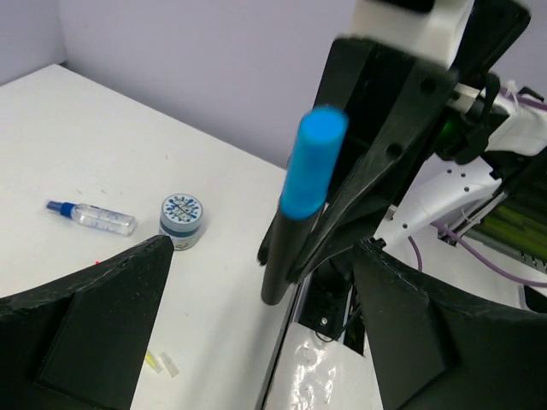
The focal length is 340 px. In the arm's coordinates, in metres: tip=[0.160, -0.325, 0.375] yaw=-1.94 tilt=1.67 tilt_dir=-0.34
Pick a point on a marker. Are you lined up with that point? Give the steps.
Marker: at (301, 201)
Going straight down, the gripper lands at: (259, 245)
Error right in the picture ≈ 0.006 m
Error up in the picture ≈ -0.004 m
Picture right, in the arm's axes = (cos(yaw), sin(yaw)) = (cos(-1.94), sin(-1.94)) = (-0.361, -0.933)
Picture up, in the arm's axes = (-sin(yaw), cos(yaw)) = (0.933, -0.361)
Move = error right × picture right + error up × picture up = 0.006 × (-0.361, -0.933) + (-0.004) × (0.933, -0.361) = (-0.006, -0.004) m
New position = tip + move = (0.160, -0.325) + (-0.006, -0.004) = (0.154, -0.329) m
Length of the move = √((-0.006)² + (-0.004)²) = 0.007 m
Lined up (within 0.02 m)? 0.007 < 0.02, so yes
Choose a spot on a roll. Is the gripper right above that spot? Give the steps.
Roll: at (181, 220)
Going straight down, the gripper lands at: (259, 245)
Error right in the picture ≈ -0.054 m
Error up in the picture ≈ 0.251 m
Picture right, in the arm's axes = (cos(yaw), sin(yaw)) = (cos(-1.94), sin(-1.94)) = (-0.361, -0.933)
Picture up, in the arm's axes = (-sin(yaw), cos(yaw)) = (0.933, -0.361)
Move = error right × picture right + error up × picture up = -0.054 × (-0.361, -0.933) + 0.251 × (0.933, -0.361) = (0.254, -0.040) m
New position = tip + move = (0.160, -0.325) + (0.254, -0.040) = (0.414, -0.365) m
Length of the move = √(0.254² + (-0.040)²) = 0.257 m
Lined up (within 0.02 m)? 0.257 ≥ 0.02, so no
